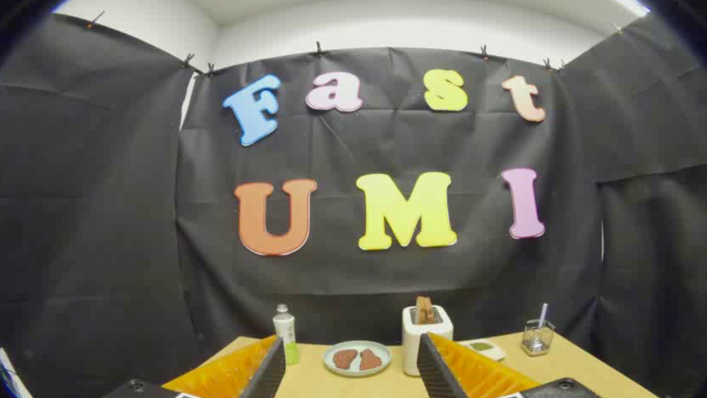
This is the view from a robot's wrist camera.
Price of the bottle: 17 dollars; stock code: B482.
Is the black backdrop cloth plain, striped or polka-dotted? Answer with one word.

Plain

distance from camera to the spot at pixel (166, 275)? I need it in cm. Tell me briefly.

Around 78 centimetres.

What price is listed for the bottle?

The listed price of the bottle is 17 dollars.

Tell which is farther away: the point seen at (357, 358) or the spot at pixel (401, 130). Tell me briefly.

The spot at pixel (401, 130), by depth.

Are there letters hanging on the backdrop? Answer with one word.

Yes

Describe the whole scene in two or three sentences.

A light wooden table stands in front of a black cloth backdrop decorated with large colourful letters. On the table are a bottle, a round plate holding brown pieces, a white container with brown slices sticking out, and a small holder with something upright in it. Two orange gripper fingers reach in from the bottom of the view.

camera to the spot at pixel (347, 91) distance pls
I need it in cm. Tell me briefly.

That's 103 centimetres.

